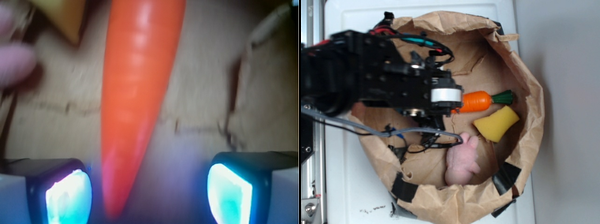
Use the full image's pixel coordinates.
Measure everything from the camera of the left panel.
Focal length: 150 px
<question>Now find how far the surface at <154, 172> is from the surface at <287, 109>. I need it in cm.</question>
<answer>Straight line: 7.6 centimetres.</answer>
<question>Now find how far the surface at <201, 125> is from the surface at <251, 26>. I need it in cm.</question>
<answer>Straight line: 6.1 centimetres.</answer>
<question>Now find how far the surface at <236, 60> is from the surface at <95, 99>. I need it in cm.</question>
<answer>Straight line: 7.2 centimetres.</answer>
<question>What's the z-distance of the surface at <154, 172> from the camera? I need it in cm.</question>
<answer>Its depth is about 6.9 centimetres.</answer>
